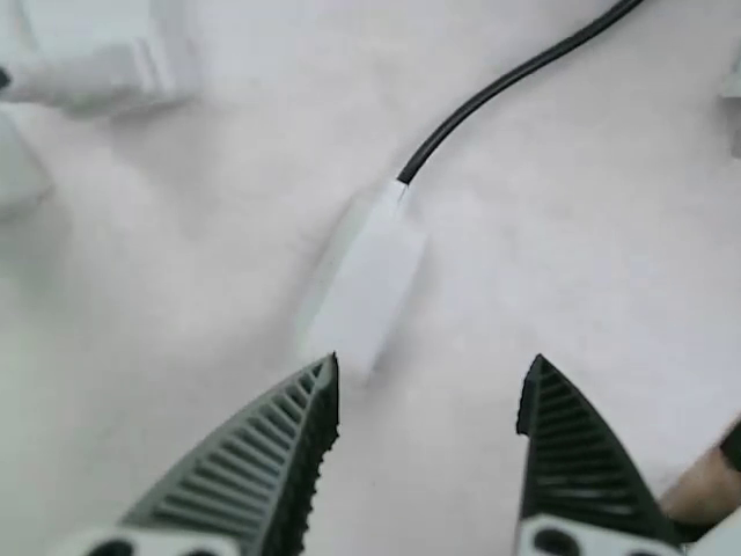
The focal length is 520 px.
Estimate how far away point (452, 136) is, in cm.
15.4
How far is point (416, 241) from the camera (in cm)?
16.6
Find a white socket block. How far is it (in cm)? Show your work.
Location: (364, 278)
Endpoints: (320, 260), (406, 297)
Size in the image = sqrt((406 - 320)^2 + (297 - 260)^2) = 94 px
Actual size ≈ 3.1 cm
Distance from the camera = focal length * actual size / size in the image = 520 * 3.1 / 94 = 17.1 cm
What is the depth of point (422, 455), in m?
0.200
